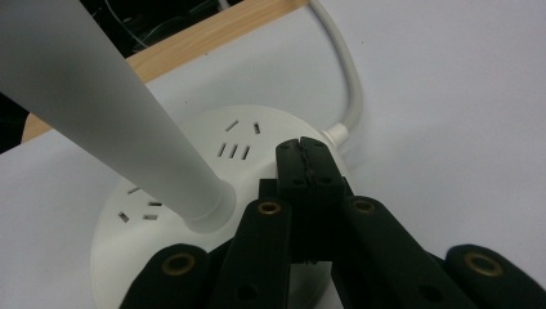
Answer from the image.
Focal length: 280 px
**Determine whether the spot at pixel <523, 39> is located at a distance greater than 6.8 centimeters from the camera. (yes/no)**
Yes

**How far is the spot at pixel <86, 238> from me, looking through this camera, in centimeters?**
~16.5 centimeters

**Looking from the camera, how much further away is the spot at pixel <70, 295> than the spot at pixel <317, 135>, in centimeters?**
~3.7 centimeters

**Which is the far one, the spot at pixel <281, 94> or the spot at pixel <220, 125>?**
The spot at pixel <281, 94>

**Checking: how far is the spot at pixel <340, 66> from my camera right now, in centimeters?**
~18.7 centimeters

**In the actual world, the spot at pixel <317, 135> is how far from the spot at pixel <523, 39>, in centimeters?**
~15.0 centimeters

